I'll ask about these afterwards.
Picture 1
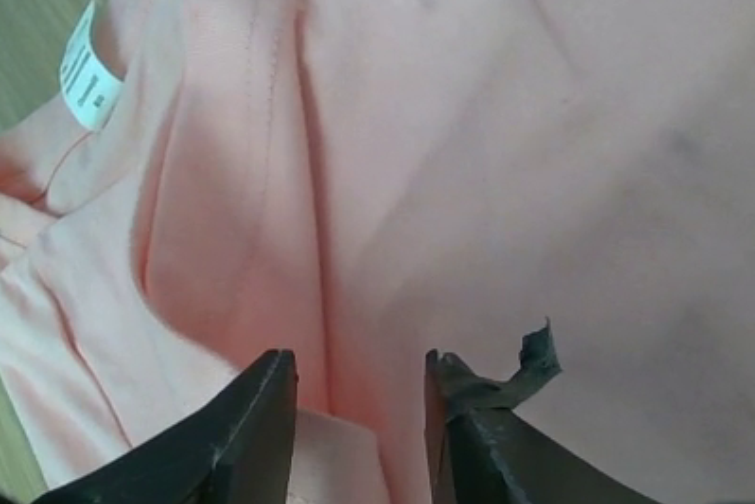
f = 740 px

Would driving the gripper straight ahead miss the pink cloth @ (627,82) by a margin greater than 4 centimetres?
yes

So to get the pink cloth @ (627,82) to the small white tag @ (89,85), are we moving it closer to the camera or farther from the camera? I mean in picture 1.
farther

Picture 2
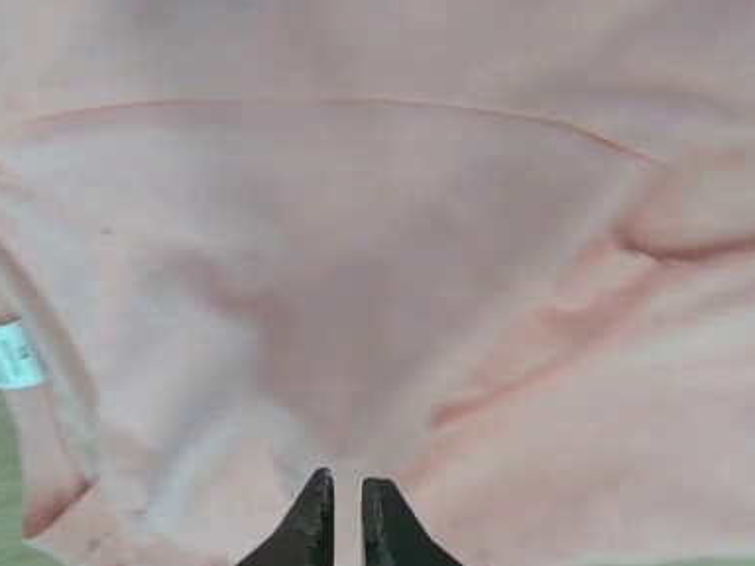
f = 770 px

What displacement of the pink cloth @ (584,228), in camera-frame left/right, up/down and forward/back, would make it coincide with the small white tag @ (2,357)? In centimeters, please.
left: 19.4 centimetres; down: 3.1 centimetres; forward: 7.6 centimetres

